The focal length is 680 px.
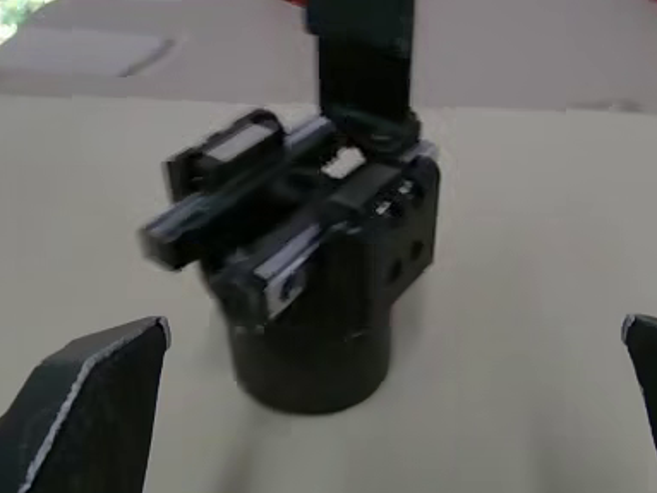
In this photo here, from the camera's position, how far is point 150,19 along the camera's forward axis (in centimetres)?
47.5

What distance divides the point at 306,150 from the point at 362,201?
0.030 meters

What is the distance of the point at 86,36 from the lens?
1.489ft

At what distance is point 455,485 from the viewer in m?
0.162

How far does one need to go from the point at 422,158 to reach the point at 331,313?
49 mm

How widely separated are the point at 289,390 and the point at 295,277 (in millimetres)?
46

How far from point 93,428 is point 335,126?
131mm

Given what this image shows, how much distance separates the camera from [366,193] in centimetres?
16.3

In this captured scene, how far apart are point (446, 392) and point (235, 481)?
0.063 meters

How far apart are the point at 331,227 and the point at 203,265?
3.3cm

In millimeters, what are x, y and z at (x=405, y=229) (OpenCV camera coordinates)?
(19, -4, 170)

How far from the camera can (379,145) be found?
0.593ft

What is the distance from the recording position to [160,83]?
385 millimetres

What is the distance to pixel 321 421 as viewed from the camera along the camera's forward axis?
18.3 centimetres

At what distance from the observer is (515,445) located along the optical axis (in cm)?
17.0

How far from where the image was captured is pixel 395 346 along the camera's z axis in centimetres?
20.5

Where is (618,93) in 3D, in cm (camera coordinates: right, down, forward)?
(14.7, -7.8, 34.7)

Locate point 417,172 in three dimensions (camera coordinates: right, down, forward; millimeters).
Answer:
(23, -19, 176)
